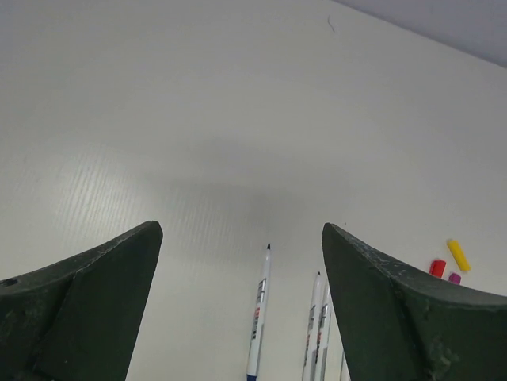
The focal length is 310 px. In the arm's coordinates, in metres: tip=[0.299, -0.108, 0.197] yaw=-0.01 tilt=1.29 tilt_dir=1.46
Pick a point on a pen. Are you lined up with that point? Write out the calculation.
Pen: at (257, 329)
Where the gripper would land if it went straight down: (199, 279)
Gap right in the image: about 0.059 m
Gap up in the image: about -0.046 m
Image right, in the arm's axes = (cos(yaw), sin(yaw)) = (cos(-0.01), sin(-0.01)) = (1.000, -0.010)
Image up, in the arm's axes = (-sin(yaw), cos(yaw)) = (0.010, 1.000)
Move = gap right * image right + gap up * image up = 0.059 * (1.000, -0.010) + (-0.046) * (0.010, 1.000) = (0.059, -0.047) m
Target = tip + move = (0.299, -0.108) + (0.059, -0.047) = (0.358, -0.155) m
Distance to move = sqrt(0.059^2 + (-0.047)^2) = 0.075 m
Lined up (within 0.02 m)? 0.075 >= 0.02, so no
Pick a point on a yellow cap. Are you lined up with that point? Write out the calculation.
Yellow cap: at (455, 248)
Where the gripper would land if it went straight down: (199, 279)
Gap right in the image: about 0.331 m
Gap up in the image: about 0.051 m
Image right, in the arm's axes = (cos(yaw), sin(yaw)) = (cos(-0.01), sin(-0.01)) = (1.000, -0.010)
Image up, in the arm's axes = (-sin(yaw), cos(yaw)) = (0.010, 1.000)
Move = gap right * image right + gap up * image up = 0.331 * (1.000, -0.010) + 0.051 * (0.010, 1.000) = (0.332, 0.048) m
Target = tip + move = (0.299, -0.108) + (0.332, 0.048) = (0.631, -0.060) m
Distance to move = sqrt(0.332^2 + 0.048^2) = 0.335 m
Lined up (within 0.02 m)? 0.335 >= 0.02, so no
